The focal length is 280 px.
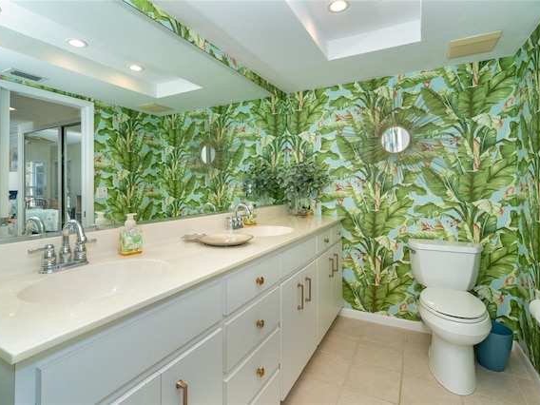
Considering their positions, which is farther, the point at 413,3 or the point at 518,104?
the point at 518,104

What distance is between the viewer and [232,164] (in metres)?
2.05

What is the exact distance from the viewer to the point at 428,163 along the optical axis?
89.4 inches

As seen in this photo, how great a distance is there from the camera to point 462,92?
217 cm

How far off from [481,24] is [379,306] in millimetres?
2118

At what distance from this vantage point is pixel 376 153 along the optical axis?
2.42 meters

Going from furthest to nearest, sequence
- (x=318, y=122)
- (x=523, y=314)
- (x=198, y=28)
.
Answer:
1. (x=318, y=122)
2. (x=523, y=314)
3. (x=198, y=28)

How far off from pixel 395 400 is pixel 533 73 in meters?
2.11

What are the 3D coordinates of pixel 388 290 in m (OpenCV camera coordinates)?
(1.01, 0.75, 2.42)

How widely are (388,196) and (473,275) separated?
31.8 inches

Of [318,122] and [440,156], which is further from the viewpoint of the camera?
[318,122]

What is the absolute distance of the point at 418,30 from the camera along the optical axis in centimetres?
186

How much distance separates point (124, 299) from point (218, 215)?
1166 millimetres

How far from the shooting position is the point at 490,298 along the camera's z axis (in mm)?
2132

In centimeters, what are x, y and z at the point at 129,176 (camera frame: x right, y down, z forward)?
(-63, -12, 122)

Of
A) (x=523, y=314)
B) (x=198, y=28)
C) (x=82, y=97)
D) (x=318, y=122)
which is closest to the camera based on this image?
(x=82, y=97)

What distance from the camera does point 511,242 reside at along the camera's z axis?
6.81ft

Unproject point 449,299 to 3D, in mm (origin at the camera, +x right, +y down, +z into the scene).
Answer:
(1117, 609, 1783)

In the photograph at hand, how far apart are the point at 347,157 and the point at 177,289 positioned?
208 cm

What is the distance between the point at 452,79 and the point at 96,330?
2688 millimetres

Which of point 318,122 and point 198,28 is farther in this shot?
point 318,122

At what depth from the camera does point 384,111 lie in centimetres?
239

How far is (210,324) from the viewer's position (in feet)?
3.11
